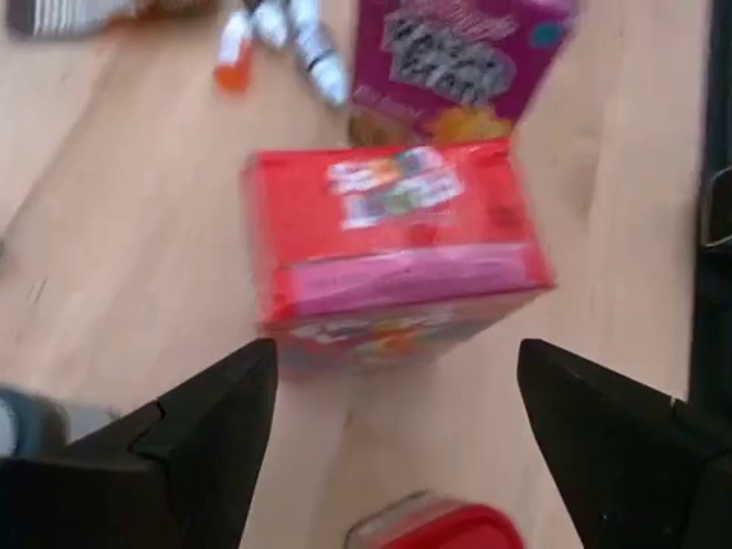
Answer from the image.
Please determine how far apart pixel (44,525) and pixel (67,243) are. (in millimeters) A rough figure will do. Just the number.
232
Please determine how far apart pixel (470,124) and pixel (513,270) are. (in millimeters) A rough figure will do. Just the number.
104
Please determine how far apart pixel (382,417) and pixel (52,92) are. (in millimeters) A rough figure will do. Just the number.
246
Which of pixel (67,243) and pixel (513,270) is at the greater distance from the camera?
pixel (67,243)
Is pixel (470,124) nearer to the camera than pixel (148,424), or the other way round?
pixel (148,424)
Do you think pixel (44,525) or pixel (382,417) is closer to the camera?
pixel (44,525)
